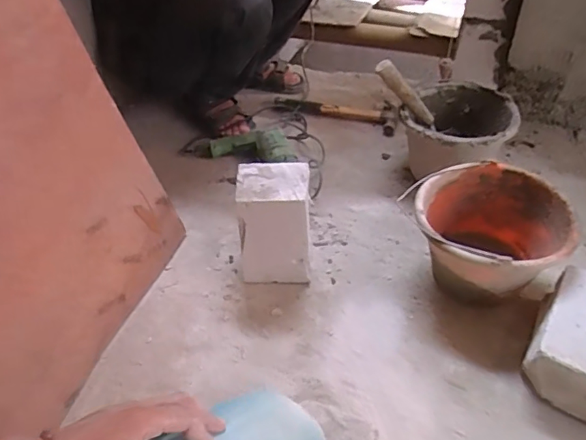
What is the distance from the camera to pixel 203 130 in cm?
124.9

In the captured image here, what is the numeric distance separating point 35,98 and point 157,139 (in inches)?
20.05

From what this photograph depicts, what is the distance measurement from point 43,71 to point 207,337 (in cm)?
47.9

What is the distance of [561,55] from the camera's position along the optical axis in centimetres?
116.4

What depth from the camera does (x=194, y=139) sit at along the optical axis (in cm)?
123.4

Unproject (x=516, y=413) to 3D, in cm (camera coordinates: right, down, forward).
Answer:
(32.0, 27.8, 73.4)

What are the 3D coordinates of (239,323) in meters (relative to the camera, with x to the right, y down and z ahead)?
(-0.090, 0.175, 0.865)

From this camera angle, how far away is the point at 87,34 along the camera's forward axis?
4.068ft

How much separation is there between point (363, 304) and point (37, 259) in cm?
52.1

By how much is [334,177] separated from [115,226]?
1.602 ft

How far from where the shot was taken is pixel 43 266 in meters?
0.741

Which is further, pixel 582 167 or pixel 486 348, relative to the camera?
pixel 582 167

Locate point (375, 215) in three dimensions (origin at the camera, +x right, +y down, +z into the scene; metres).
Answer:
(0.171, -0.009, 1.057)

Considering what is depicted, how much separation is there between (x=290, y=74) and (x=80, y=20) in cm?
55.9

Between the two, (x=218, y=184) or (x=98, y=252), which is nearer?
(x=98, y=252)

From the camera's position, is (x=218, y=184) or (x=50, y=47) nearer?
(x=50, y=47)

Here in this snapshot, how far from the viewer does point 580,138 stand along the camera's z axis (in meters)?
1.238

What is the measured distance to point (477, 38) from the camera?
1.226 m

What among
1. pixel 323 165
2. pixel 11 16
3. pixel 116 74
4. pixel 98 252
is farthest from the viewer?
pixel 116 74

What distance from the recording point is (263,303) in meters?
0.890

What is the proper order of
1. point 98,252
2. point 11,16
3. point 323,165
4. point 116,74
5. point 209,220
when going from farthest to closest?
point 116,74 > point 323,165 > point 209,220 > point 98,252 > point 11,16

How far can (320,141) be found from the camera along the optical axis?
124.7 centimetres

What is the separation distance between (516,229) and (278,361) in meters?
0.483
